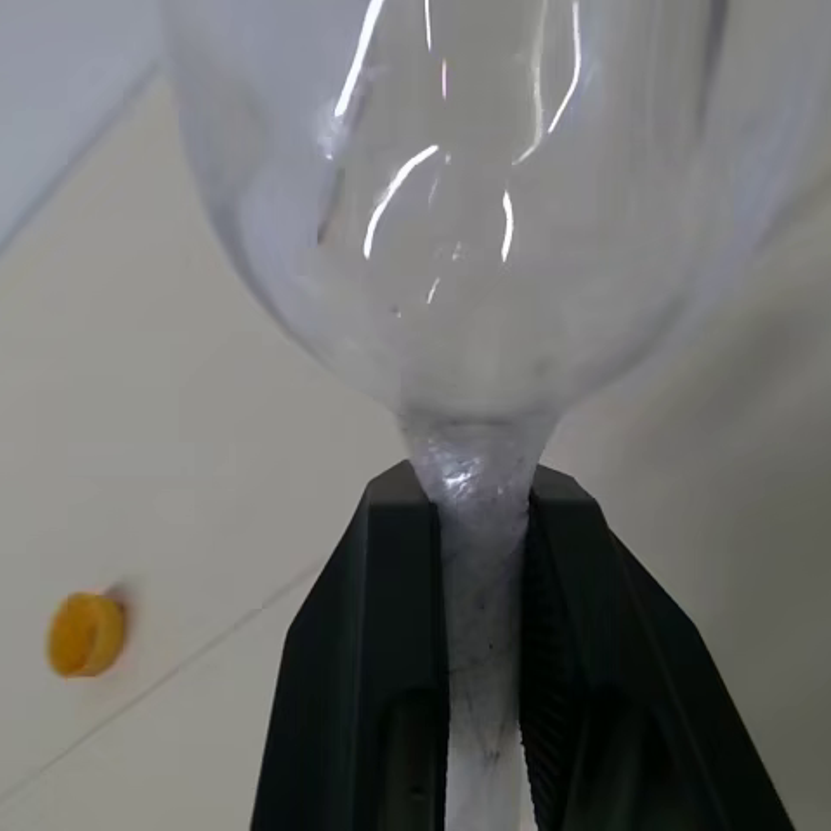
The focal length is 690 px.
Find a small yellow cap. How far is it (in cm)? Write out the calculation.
Location: (85, 630)
Edges: (85, 594), (85, 675)
Apparent size = 675 − 594 = 81 px
Actual size ≈ 3.0 cm
Depth = focal length × actual size / apparent size = 690 × 3.0 / 81 = 25.6 cm
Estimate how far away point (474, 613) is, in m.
0.075
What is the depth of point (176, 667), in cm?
23.5
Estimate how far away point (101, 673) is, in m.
0.258
